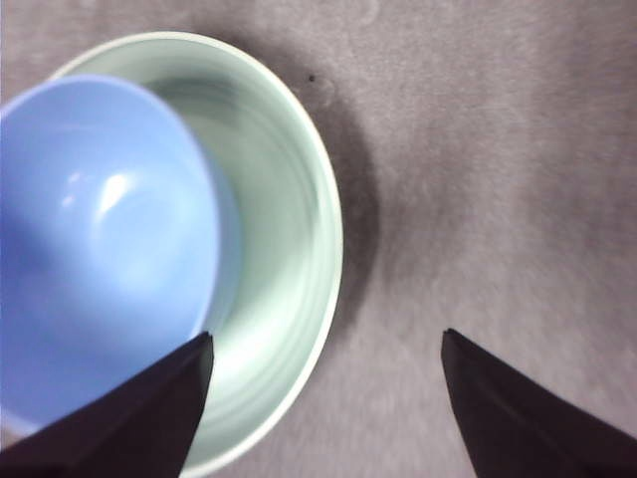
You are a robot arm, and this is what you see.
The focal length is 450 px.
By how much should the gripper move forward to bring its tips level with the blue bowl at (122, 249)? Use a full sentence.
Along where the gripper points, the separation between its tips and the blue bowl at (122, 249) is 11.8 centimetres.

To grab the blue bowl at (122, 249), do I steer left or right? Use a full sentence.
From the hand's current position, the blue bowl at (122, 249) is to the left.

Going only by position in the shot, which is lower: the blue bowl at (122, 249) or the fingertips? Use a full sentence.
In the shot, the fingertips appear lower than the blue bowl at (122, 249).

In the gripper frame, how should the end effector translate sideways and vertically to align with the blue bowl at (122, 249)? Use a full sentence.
In the gripper's frame, pointing the fingers straight at the blue bowl at (122, 249) calls for a shift of 10.9 centimetres left and 2.1 centimetres down.

